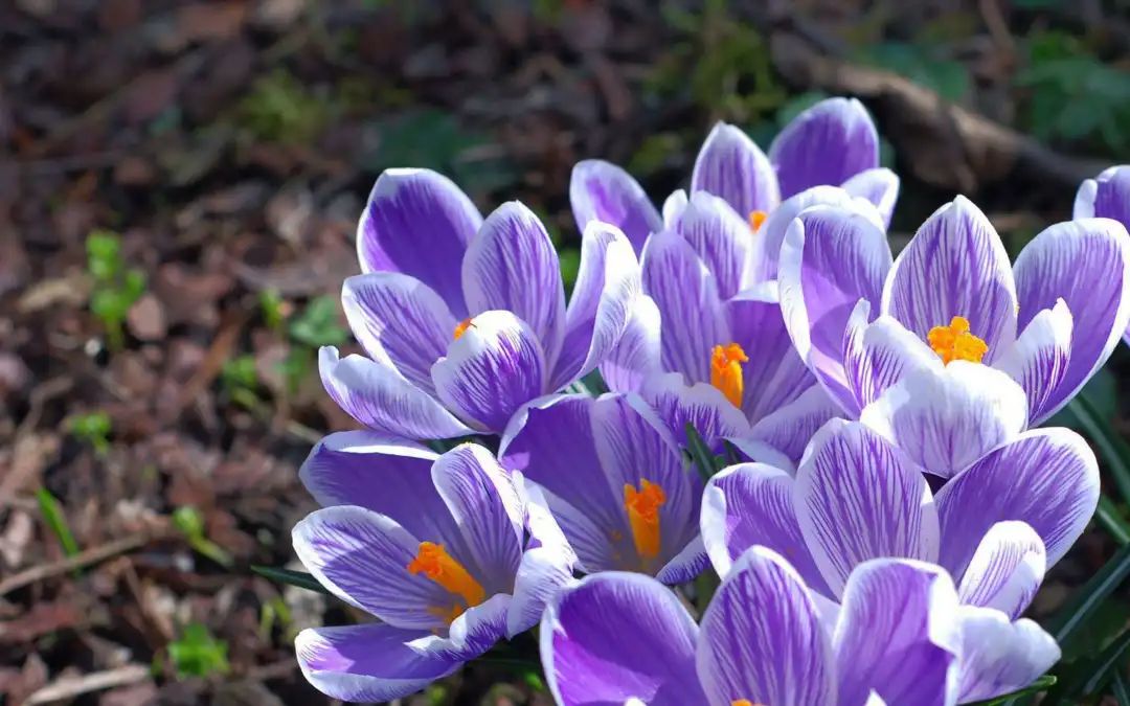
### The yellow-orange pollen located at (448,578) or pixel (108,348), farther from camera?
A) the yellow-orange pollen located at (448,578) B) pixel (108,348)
B

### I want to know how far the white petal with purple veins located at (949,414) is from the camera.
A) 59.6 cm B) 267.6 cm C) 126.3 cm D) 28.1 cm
D

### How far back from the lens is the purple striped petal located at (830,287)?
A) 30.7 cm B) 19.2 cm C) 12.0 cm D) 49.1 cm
A

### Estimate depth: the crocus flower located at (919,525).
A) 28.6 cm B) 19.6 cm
A

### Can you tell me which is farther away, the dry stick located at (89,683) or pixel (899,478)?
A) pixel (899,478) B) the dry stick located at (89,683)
B

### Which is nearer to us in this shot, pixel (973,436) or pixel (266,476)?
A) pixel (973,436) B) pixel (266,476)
A

